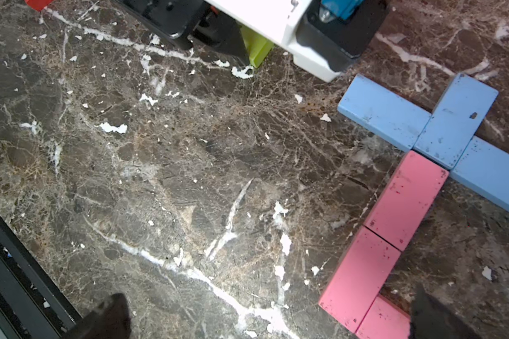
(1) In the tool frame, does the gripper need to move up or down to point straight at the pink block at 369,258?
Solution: It's down.
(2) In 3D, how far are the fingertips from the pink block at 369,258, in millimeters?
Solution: Close to 121 millimeters.
